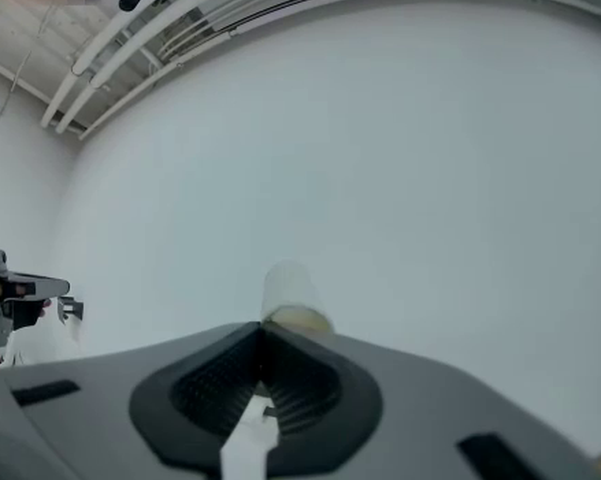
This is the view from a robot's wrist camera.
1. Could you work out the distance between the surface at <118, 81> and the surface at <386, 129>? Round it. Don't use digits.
two hundred eleven centimetres
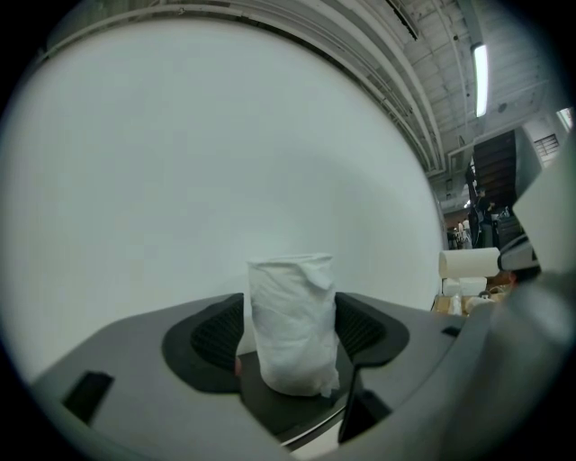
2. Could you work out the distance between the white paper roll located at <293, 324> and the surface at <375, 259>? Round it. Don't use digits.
twenty-four centimetres
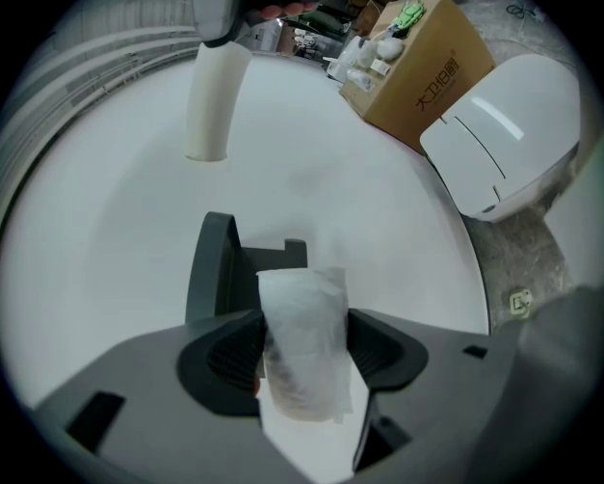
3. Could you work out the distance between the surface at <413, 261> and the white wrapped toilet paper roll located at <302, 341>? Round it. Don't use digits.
thirty-one centimetres
